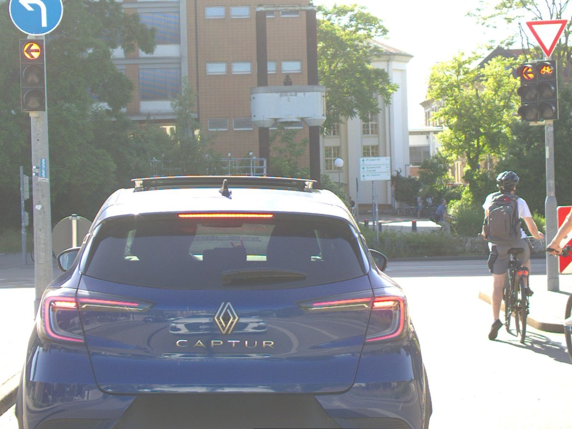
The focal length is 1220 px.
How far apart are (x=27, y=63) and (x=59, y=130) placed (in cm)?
311

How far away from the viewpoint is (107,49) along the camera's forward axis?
54233mm

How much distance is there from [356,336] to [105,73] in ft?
167

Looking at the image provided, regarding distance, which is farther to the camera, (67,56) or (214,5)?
(214,5)

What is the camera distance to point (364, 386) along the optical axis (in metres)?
4.93

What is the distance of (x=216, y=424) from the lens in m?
4.90

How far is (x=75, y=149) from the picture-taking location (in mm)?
55996

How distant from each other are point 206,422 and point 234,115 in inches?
2952

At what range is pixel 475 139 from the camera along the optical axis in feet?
260

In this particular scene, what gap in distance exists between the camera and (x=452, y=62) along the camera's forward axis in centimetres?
7810

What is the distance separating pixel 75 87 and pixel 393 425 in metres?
49.5

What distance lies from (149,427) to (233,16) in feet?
249

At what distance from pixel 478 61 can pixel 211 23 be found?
60.2ft

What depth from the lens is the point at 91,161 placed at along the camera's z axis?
2093 inches

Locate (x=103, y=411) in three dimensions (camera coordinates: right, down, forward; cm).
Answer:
(-72, 77, 483)

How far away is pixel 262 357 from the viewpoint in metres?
4.88

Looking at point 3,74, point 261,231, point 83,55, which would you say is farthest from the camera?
point 83,55

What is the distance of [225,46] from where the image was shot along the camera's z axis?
79377 mm

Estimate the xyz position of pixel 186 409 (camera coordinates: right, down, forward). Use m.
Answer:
(-0.40, 0.77, 4.88)

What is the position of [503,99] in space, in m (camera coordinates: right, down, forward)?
(13.41, -7.02, 75.68)

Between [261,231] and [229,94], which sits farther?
[229,94]

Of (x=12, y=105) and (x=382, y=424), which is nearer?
(x=382, y=424)

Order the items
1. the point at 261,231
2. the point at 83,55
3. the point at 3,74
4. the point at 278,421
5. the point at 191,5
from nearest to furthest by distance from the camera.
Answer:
the point at 278,421 → the point at 261,231 → the point at 3,74 → the point at 83,55 → the point at 191,5
